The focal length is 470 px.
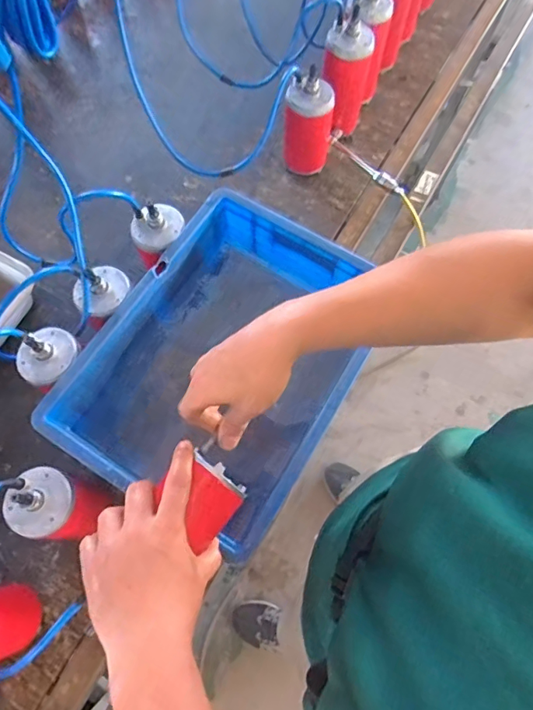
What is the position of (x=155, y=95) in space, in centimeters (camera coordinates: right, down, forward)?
(-20.9, -48.7, 87.9)

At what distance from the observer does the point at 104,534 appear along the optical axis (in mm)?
422

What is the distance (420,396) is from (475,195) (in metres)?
0.86

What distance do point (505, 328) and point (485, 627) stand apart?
0.794 ft

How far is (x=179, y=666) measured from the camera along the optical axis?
0.34 m

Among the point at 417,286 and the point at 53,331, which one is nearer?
the point at 417,286

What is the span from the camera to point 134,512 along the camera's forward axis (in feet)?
1.39

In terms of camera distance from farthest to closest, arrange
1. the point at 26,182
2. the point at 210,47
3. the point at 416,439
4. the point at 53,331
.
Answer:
the point at 416,439
the point at 210,47
the point at 26,182
the point at 53,331

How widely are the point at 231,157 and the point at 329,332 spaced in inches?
23.04

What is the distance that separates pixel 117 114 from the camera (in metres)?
0.86

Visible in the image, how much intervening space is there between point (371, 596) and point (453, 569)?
0.336ft

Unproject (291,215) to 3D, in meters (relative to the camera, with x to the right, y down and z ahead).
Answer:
(0.044, -0.242, 0.813)

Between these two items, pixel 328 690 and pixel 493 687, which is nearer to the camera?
pixel 493 687

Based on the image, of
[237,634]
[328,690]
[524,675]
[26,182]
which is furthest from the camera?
[237,634]

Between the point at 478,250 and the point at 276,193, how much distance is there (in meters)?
0.51

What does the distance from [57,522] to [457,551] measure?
1.351ft

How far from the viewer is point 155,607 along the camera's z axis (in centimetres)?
35.9

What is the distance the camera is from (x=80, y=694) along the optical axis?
555 mm

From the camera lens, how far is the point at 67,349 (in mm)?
577

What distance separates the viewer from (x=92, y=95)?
0.89 metres

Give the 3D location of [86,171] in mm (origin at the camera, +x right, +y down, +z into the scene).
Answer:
(-325, -332, 845)

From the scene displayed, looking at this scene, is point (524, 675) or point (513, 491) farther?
point (513, 491)

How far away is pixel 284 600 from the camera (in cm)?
128.5
